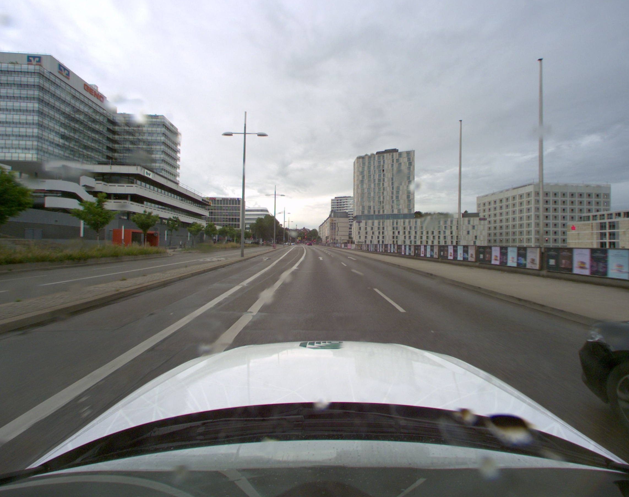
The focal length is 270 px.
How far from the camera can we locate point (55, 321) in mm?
5822

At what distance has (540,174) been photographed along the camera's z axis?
10.8m

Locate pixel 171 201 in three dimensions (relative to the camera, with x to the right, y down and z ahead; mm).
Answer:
(-39530, -12904, 74132)

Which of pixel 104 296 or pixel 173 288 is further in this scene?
pixel 173 288

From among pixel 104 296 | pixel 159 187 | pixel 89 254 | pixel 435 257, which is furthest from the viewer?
pixel 159 187

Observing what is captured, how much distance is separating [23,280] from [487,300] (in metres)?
19.6

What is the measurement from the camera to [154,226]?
33626 millimetres

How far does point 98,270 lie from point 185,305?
15465 mm

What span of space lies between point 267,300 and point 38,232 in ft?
166

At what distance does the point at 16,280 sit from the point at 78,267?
7577 mm

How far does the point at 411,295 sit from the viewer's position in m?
8.02

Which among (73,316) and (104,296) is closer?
(73,316)

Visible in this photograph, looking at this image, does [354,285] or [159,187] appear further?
[159,187]

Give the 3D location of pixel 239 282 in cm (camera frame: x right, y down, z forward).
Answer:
(-299, 135, 1087)

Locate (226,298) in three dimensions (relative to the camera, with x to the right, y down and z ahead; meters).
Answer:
(-2.51, 1.40, 7.73)

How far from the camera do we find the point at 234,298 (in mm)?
7586

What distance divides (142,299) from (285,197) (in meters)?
55.7

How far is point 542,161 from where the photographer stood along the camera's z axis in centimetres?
1083

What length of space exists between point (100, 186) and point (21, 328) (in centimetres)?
6537

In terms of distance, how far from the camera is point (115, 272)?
16203 mm

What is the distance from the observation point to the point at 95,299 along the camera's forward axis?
7155mm

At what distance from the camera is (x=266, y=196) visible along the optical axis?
201ft

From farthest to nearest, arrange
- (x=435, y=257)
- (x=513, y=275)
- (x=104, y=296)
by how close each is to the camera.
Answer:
(x=435, y=257), (x=513, y=275), (x=104, y=296)
